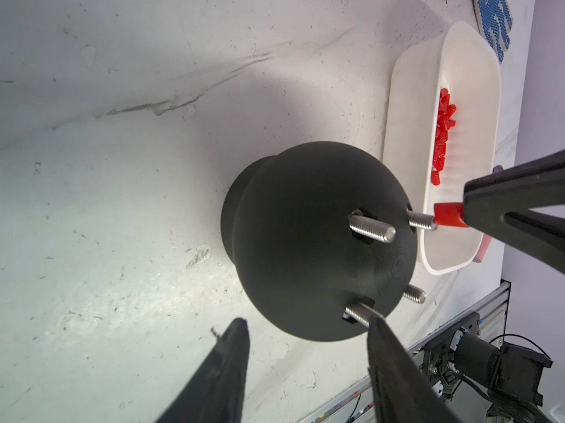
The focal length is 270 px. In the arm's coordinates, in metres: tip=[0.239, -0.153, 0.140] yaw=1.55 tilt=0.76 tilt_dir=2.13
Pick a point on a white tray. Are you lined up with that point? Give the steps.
White tray: pixel (454, 61)
Where the gripper would land if it went straight down: (252, 285)
Error right in the image ≈ 0.299 m
Error up in the image ≈ 0.173 m
Image right, in the arm's axes = (cos(yaw), sin(yaw)) = (cos(1.55), sin(1.55)) = (0.021, 1.000)
Image up, in the arm's axes = (-sin(yaw), cos(yaw)) = (-1.000, 0.021)
Move = error right × image right + error up × image up = 0.299 × (0.021, 1.000) + 0.173 × (-1.000, 0.021) = (-0.167, 0.303) m
New position = tip + move = (0.239, -0.153) + (-0.167, 0.303) = (0.072, 0.150) m
Length of the move = √((-0.167)² + 0.303²) = 0.346 m
Lined up (within 0.02 m)? 0.346 ≥ 0.02, so no
